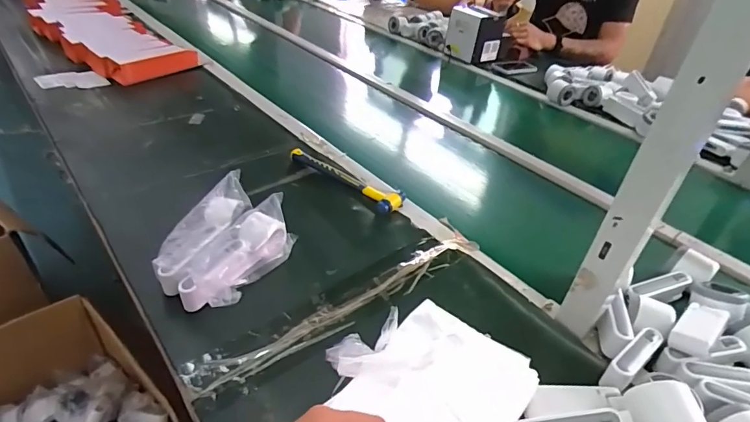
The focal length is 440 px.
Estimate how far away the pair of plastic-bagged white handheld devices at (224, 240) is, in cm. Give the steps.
Edge pixels: (174, 295), (279, 192)
True size across the line of sight ≈ 20.1 cm
Apparent size = √((279 - 174)² + (295 - 192)²) = 147 px
Distance = focal length × true size / apparent size = 440 × 20.1 / 147 = 60.2 cm
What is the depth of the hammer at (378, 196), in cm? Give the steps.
Edge pixels: (290, 157), (402, 205)
True size across the line of sight ≈ 22.3 cm
Apparent size = √((402 - 290)² + (205 - 157)²) = 122 px
Distance = focal length × true size / apparent size = 440 × 22.3 / 122 = 80.4 cm
